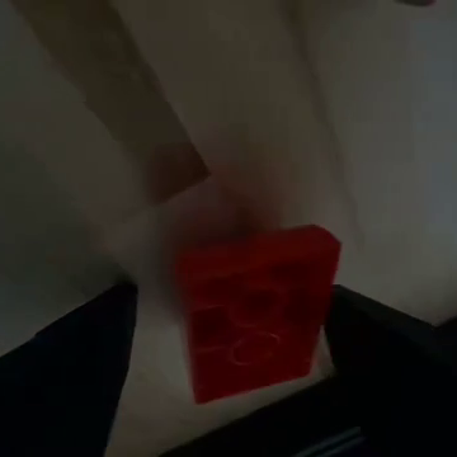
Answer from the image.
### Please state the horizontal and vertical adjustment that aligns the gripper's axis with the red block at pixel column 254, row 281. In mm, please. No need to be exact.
right by 2 mm; up by 17 mm

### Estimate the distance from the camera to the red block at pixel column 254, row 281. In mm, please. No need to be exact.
83 mm

